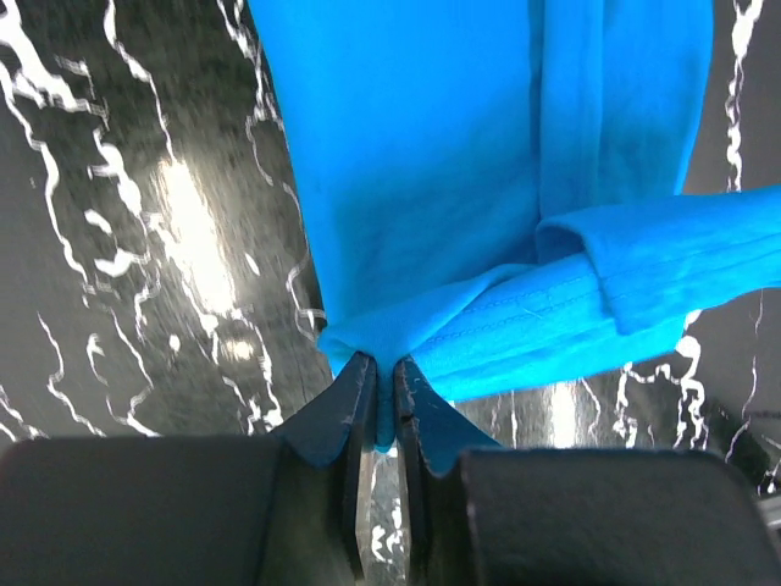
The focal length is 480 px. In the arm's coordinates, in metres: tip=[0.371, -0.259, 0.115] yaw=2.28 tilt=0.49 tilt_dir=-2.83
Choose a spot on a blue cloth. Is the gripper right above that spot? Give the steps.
Blue cloth: pixel (492, 151)
Spot straight below the gripper: (386, 359)
Gap right in the image ≈ 0.068 m
Gap up in the image ≈ 0.051 m
Image right, in the arm's axes = (cos(yaw), sin(yaw)) = (cos(2.28), sin(2.28)) = (-0.651, 0.759)
Image up, in the arm's axes = (-sin(yaw), cos(yaw)) = (-0.759, -0.651)
Move = gap right * image right + gap up * image up = 0.068 * (-0.651, 0.759) + 0.051 * (-0.759, -0.651) = (-0.083, 0.018) m
Goal = tip + move = (0.371, -0.259) + (-0.083, 0.018) = (0.288, -0.241) m
Length of the move = sqrt((-0.083)^2 + 0.018^2) = 0.085 m
Lined up (within 0.02 m)? 0.085 >= 0.02, so no
